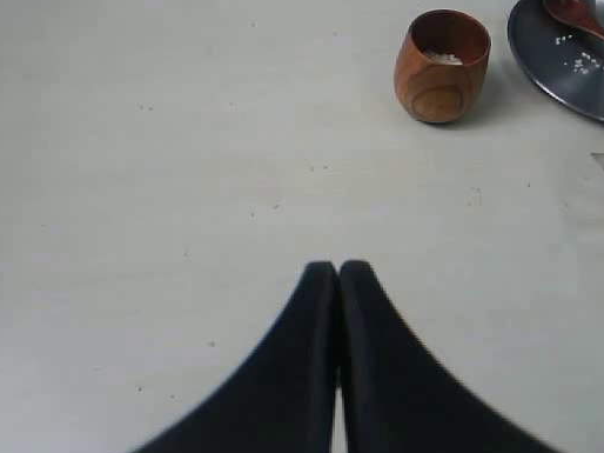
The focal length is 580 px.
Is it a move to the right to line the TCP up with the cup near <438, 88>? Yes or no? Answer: Yes
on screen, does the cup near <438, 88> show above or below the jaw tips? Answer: Above
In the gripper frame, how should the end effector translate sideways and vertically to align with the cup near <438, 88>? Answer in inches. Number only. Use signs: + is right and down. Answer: 3.3, 1.6
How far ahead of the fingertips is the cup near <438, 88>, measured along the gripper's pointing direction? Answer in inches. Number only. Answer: 13.5
